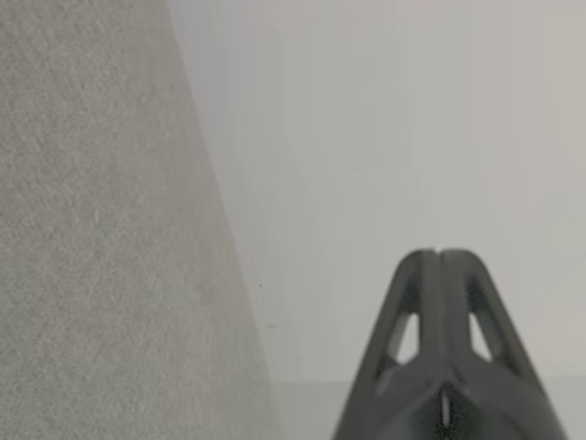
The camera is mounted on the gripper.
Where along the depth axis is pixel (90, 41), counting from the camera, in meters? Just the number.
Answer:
0.259
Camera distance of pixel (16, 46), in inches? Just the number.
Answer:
8.8
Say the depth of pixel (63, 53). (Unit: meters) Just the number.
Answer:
0.244
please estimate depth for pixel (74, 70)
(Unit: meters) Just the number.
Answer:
0.251
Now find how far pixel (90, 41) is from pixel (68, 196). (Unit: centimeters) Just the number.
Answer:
5.6
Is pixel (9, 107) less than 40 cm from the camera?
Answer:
yep
